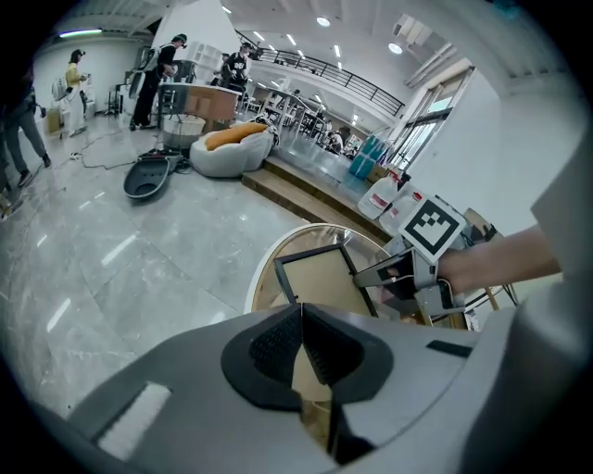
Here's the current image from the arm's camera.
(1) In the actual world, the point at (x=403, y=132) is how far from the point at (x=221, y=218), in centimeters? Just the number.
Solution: 626.5
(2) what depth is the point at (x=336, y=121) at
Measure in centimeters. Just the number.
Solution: 547.7
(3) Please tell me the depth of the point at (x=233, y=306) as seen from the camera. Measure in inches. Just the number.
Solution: 21.0
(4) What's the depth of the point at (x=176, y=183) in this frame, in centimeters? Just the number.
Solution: 84.4
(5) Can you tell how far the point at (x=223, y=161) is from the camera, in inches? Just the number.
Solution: 37.6
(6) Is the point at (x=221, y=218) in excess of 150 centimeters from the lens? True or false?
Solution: False.
